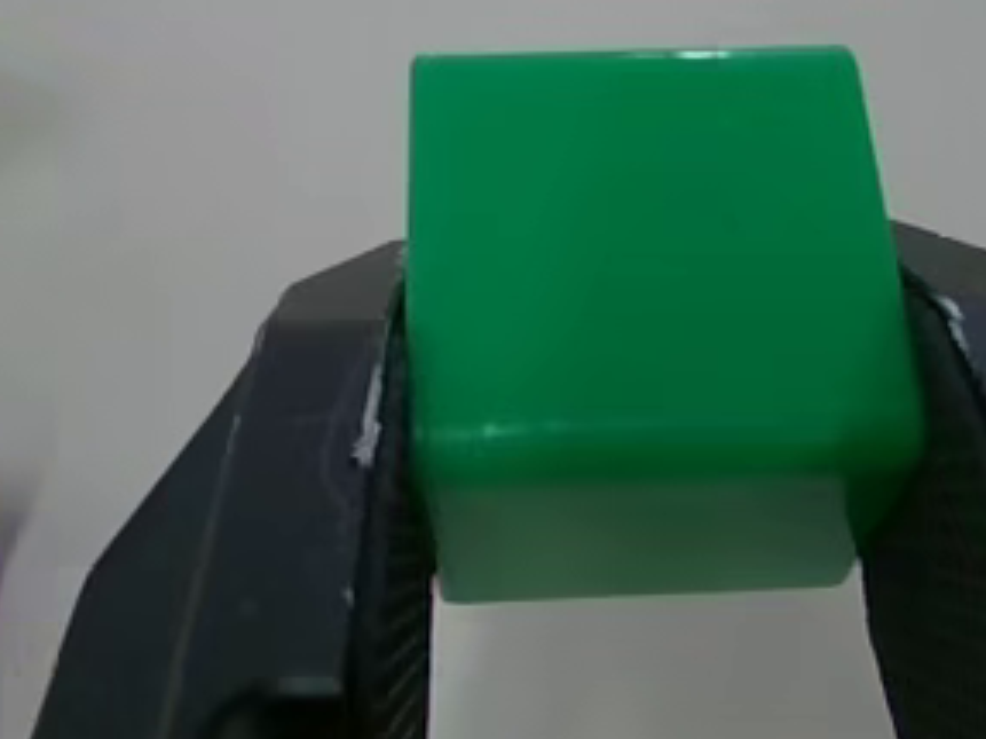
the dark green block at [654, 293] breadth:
2.8 centimetres
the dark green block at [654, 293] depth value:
7.7 centimetres
